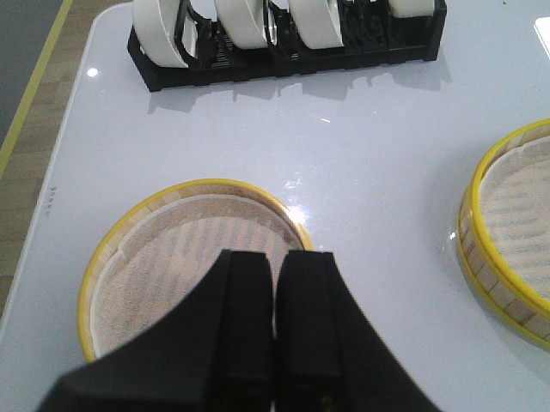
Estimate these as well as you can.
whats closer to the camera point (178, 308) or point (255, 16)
point (178, 308)
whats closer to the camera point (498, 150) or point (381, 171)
point (498, 150)
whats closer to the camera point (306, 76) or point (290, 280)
point (290, 280)
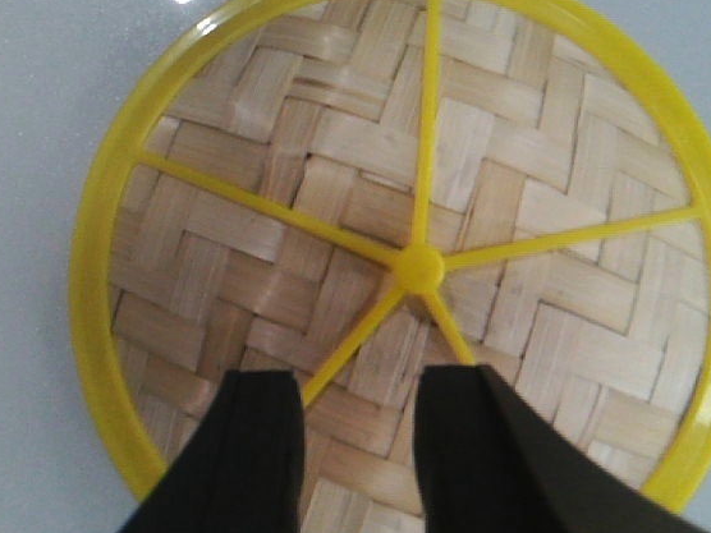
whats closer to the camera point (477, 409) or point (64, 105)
point (477, 409)
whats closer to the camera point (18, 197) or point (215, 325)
point (215, 325)
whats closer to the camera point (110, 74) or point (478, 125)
point (478, 125)
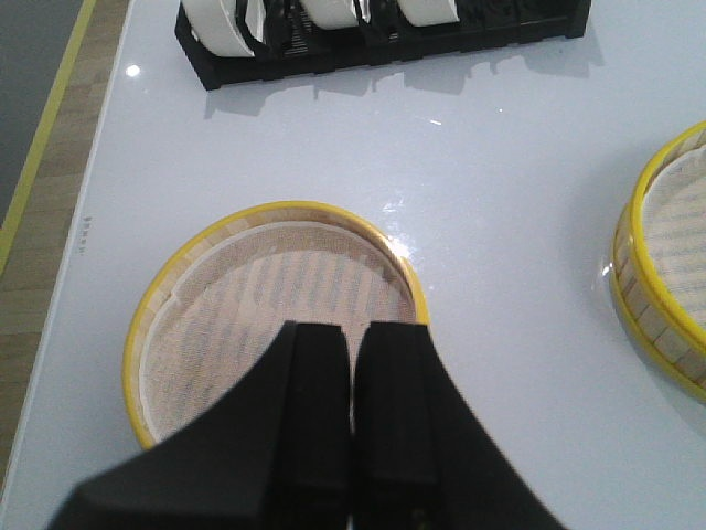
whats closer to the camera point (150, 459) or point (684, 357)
point (150, 459)
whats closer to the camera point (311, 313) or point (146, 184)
point (311, 313)
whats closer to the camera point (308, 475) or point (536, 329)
point (308, 475)
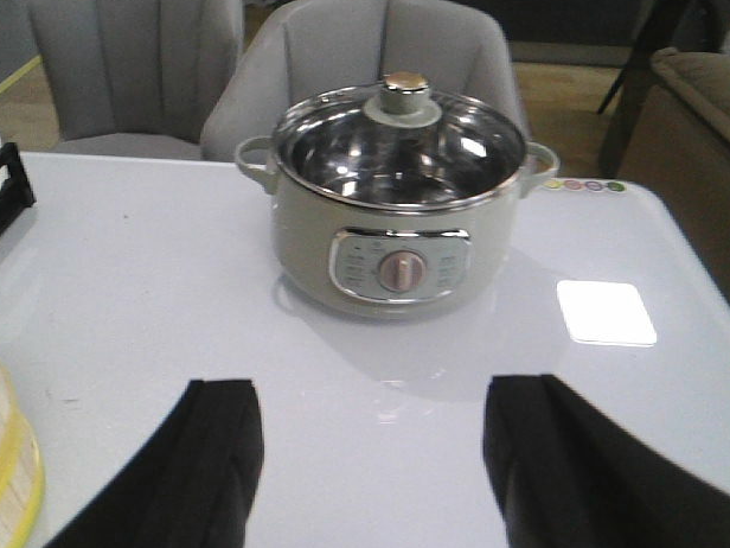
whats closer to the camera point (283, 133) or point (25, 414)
point (25, 414)
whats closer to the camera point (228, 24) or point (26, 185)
point (26, 185)
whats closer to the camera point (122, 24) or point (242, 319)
point (242, 319)
